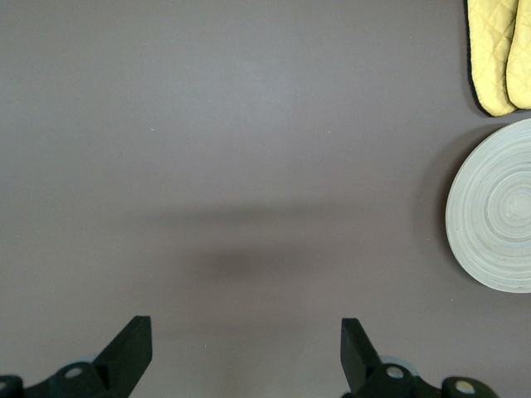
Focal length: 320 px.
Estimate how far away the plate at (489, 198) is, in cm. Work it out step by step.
Real size: about 25.4 cm
Edges: (488, 138), (488, 285)
Apparent size = 285 - 138 = 147 px
Depth = focal length * real size / apparent size = 320 * 25.4 / 147 = 55.3 cm
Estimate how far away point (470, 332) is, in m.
0.603
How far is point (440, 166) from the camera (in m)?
0.542
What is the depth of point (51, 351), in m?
0.564
